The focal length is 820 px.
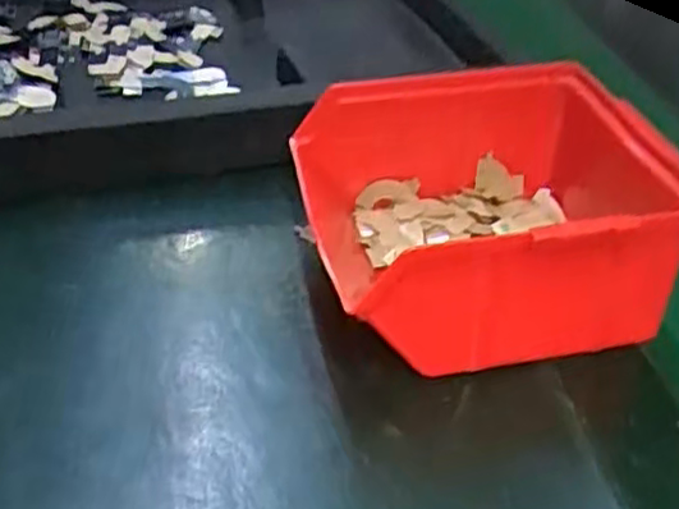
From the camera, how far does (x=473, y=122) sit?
35.8 centimetres

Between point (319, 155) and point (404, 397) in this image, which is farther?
point (319, 155)

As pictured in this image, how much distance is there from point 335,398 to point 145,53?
0.251 metres

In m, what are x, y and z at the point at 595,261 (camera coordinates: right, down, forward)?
(0.085, 0.002, 0.270)

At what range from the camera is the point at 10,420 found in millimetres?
275

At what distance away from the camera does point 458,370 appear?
29.6 cm

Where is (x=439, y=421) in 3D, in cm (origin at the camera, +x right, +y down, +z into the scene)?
(3.5, 5.8, 28.7)

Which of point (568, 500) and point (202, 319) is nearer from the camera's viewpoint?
point (568, 500)

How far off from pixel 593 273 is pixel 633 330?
0.142 feet

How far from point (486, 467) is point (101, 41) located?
1.048 ft

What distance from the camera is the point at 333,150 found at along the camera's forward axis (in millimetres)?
356

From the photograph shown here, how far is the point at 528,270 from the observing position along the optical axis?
0.267 m

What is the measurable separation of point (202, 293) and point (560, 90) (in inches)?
6.79

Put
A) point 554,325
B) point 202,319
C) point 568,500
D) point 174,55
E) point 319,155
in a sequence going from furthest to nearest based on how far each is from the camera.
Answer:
point 174,55
point 319,155
point 202,319
point 554,325
point 568,500

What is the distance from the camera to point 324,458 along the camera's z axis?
0.272m

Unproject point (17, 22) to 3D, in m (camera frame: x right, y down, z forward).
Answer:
(-0.182, -0.131, 0.472)

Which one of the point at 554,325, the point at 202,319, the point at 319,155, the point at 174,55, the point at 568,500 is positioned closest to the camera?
the point at 568,500

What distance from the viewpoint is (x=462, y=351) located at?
288 mm

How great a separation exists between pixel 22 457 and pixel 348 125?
0.582ft

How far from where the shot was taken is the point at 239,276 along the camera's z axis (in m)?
0.342

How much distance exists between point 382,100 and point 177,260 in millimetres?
110

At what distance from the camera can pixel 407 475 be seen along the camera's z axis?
26.8cm
